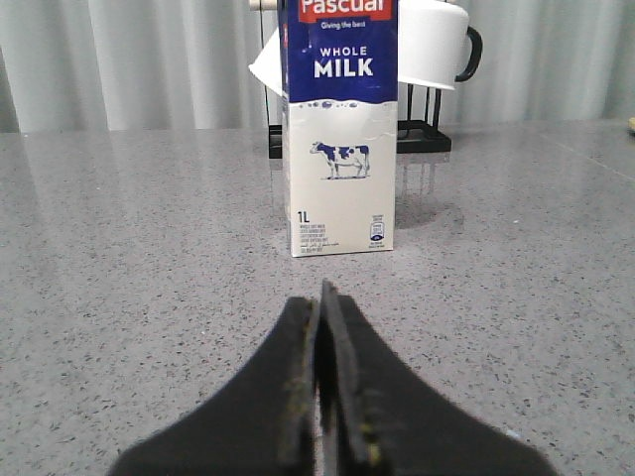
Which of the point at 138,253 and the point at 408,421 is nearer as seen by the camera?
the point at 408,421

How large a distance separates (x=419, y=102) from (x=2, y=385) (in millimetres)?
674

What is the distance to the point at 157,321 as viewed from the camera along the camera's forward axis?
0.279 meters

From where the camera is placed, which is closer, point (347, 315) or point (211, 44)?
point (347, 315)

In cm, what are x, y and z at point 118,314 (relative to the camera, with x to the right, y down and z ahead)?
(-11.7, 5.8, 28.6)

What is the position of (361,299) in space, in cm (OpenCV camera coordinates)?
(2.7, 5.1, 29.8)

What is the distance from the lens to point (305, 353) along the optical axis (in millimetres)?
88

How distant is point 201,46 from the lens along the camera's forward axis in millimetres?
719

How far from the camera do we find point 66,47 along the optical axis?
730 mm

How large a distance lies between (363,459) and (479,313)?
0.238m

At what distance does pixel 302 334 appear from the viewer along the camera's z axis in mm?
96

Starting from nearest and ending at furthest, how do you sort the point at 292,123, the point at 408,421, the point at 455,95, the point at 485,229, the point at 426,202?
the point at 408,421, the point at 292,123, the point at 485,229, the point at 426,202, the point at 455,95

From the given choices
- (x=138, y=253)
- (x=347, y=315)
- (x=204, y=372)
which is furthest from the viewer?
(x=138, y=253)

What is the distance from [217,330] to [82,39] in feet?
2.061

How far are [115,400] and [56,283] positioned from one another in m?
0.134

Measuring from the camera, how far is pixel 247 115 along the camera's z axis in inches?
30.81

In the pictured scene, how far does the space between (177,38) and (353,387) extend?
2.458ft

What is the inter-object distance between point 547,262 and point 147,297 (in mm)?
268

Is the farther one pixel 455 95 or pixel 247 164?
pixel 455 95

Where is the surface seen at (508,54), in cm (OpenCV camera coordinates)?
(29.4, -25.0, 75.7)

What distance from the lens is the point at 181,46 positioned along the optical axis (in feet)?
2.415

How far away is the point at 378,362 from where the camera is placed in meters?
0.085

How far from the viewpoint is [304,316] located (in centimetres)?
10.4
